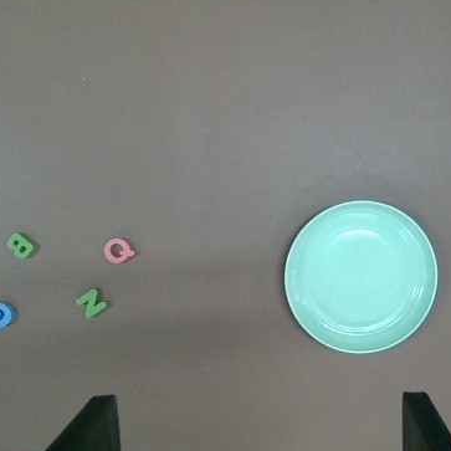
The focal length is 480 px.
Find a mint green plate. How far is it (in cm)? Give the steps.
Location: (359, 273)
Edge pixels: (285, 277), (436, 277)
Size in the image = 436 − 285 = 151 px
Actual size ≈ 19.6 cm
Depth = focal length × actual size / size in the image = 480 × 19.6 / 151 = 62.3 cm
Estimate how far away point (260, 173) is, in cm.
62.8
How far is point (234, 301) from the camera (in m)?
0.636
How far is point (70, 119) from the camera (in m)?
0.616
